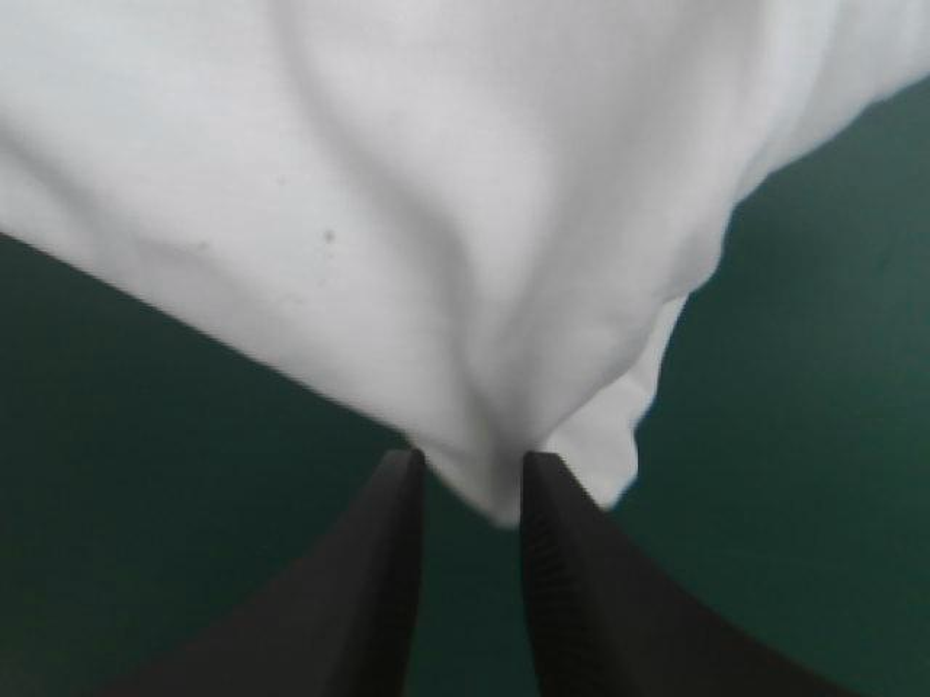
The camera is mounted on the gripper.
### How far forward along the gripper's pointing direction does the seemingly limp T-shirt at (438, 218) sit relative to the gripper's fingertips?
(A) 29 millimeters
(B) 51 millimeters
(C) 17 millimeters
B

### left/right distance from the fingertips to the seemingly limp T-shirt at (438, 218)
left 7 millimeters

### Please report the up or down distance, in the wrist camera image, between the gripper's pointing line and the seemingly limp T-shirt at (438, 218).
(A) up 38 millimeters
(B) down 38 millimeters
A

